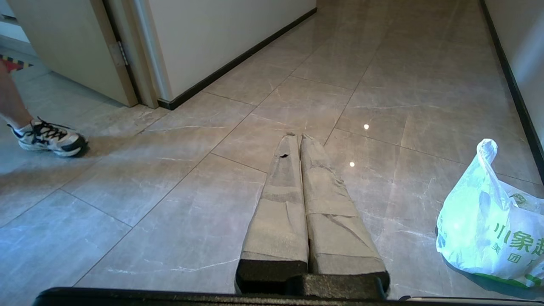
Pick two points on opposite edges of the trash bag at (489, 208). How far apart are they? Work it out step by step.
Actual size ≈ 36.4 cm
Endpoints: (489, 139), (489, 278)
Size in the image = 278 - 139 = 139 px
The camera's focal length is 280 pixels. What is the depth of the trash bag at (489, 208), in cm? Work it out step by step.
Distance from the camera = focal length · actual size / size in the image = 280 · 36.4 / 139 = 73.3 cm
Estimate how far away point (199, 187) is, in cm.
100.7
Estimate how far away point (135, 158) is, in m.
1.123
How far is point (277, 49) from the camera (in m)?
2.037
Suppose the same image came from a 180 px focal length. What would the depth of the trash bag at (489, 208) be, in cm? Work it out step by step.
Distance from the camera = focal length · actual size / size in the image = 180 · 36.4 / 139 = 47.1 cm
